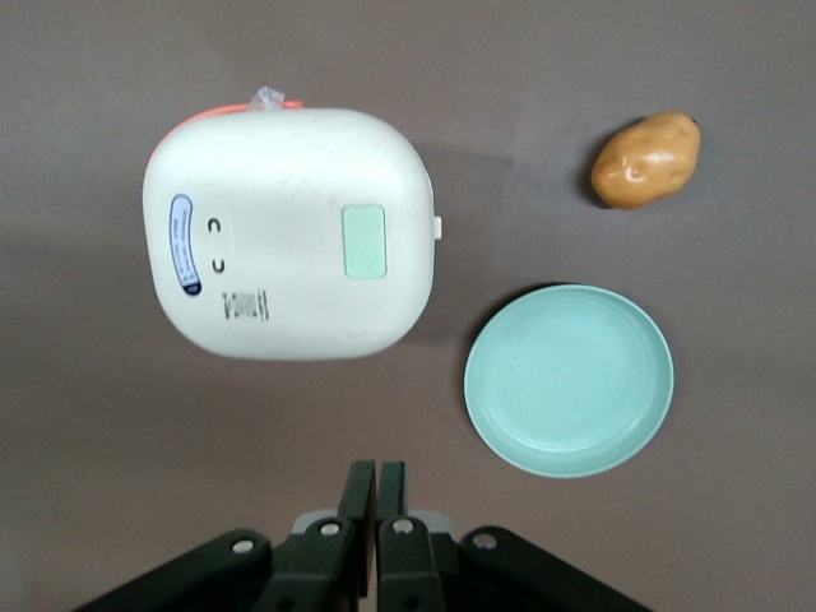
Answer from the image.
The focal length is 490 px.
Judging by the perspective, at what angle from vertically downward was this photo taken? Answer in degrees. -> 14
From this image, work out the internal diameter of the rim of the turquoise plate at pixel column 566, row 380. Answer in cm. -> 18.5
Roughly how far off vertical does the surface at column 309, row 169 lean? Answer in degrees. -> 86
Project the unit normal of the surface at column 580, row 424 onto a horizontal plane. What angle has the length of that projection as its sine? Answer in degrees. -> 4
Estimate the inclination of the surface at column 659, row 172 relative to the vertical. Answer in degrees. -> 80
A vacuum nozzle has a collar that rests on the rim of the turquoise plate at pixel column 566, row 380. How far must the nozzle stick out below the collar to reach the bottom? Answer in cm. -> 1.6
